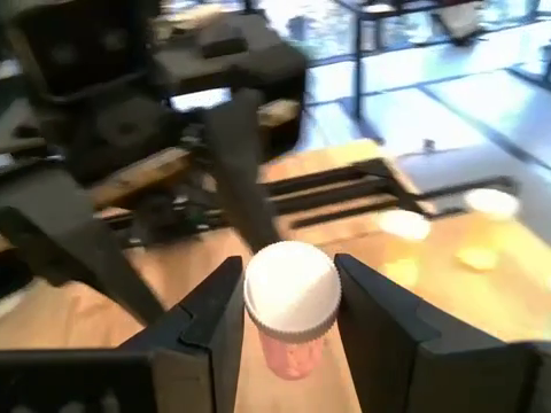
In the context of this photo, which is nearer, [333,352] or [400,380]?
[400,380]

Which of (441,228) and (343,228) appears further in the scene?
(343,228)

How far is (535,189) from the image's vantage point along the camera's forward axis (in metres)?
1.881

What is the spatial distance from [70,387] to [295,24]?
375.2 cm

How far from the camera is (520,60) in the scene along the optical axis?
122.83 inches

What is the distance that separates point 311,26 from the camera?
340.8 centimetres

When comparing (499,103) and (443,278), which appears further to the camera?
(499,103)

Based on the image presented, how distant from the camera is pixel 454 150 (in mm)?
2227

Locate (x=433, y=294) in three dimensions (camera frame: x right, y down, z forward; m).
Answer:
(0.117, 0.066, 0.283)

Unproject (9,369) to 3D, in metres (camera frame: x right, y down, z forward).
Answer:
(-0.025, 0.016, 0.034)

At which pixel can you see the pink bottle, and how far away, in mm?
[288,312], 89 mm

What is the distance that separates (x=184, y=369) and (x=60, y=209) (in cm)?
11.1

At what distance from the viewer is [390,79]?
3147 mm

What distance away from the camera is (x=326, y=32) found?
11.312 feet

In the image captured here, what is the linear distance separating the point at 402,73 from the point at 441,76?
0.307 meters

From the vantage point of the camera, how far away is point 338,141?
245.9cm

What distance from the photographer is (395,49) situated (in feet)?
11.804

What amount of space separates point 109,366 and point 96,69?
0.472 ft
